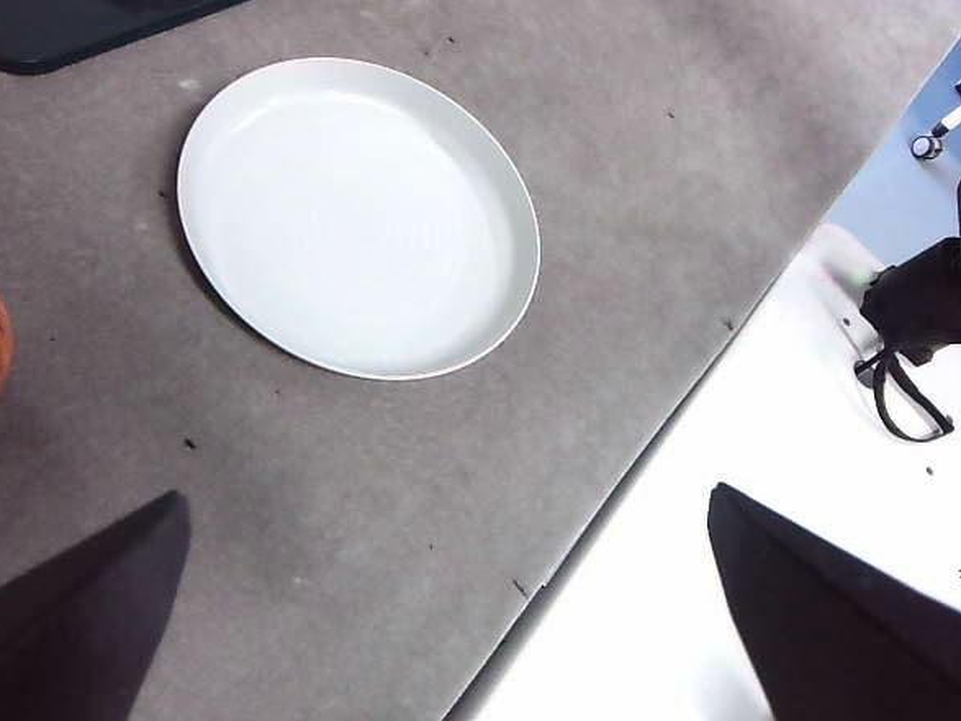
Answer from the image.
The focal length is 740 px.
1. Should the TCP slide left or right to align with the white plate @ [359, 213]?
left
2. distance from camera to the white plate @ [359, 213] (centimetres)? Round it.
39cm
